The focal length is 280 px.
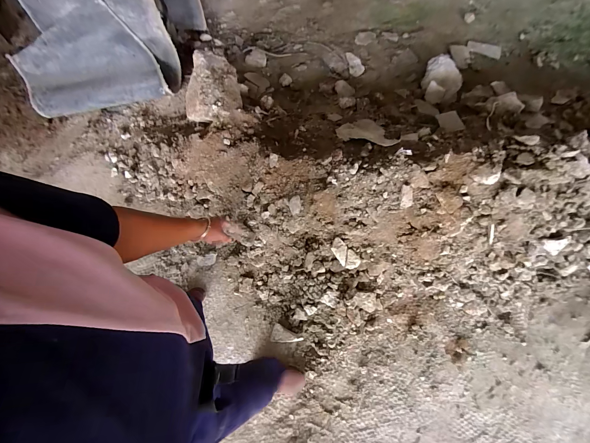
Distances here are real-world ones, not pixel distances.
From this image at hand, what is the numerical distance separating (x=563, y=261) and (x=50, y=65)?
2.93 metres

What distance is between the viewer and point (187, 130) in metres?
1.50

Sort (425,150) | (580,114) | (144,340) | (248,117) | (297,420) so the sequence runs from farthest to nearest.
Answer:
1. (580,114)
2. (248,117)
3. (425,150)
4. (297,420)
5. (144,340)

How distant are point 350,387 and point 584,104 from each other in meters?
2.20

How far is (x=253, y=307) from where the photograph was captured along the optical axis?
131.6 centimetres

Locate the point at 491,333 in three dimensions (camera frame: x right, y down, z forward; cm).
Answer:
(90.8, 51.7, 127.5)

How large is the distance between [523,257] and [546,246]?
117mm

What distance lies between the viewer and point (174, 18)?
5.850 feet

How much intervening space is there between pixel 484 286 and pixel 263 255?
1042 mm

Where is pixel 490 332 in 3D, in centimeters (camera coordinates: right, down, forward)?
(90.2, 51.1, 127.6)

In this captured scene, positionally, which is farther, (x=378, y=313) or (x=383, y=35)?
(x=383, y=35)

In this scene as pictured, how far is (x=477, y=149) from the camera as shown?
45.41 inches

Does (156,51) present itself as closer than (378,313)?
No

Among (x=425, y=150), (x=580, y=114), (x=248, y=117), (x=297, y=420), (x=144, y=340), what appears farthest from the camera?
(x=580, y=114)

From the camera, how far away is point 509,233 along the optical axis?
1.22 meters

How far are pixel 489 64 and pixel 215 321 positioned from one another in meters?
2.40

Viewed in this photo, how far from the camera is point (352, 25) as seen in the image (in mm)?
2055

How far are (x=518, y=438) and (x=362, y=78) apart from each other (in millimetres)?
1970

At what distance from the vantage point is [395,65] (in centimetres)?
183.3

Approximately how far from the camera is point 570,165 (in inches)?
49.30

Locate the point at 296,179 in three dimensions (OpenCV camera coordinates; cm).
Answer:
(0.9, -19.7, 128.7)

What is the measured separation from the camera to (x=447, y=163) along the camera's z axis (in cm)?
117.9

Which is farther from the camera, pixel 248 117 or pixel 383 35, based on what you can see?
pixel 383 35
